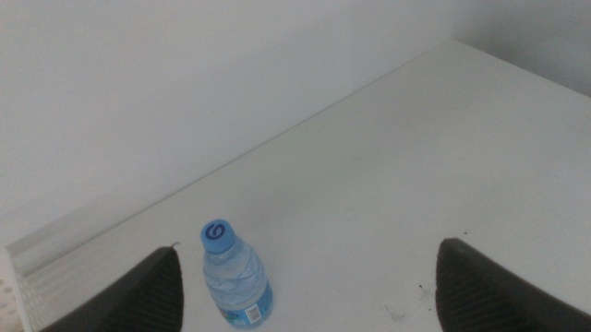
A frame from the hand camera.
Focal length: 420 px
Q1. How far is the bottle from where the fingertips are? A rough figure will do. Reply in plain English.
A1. The gap between the jaw tips and the bottle is about 34 cm.

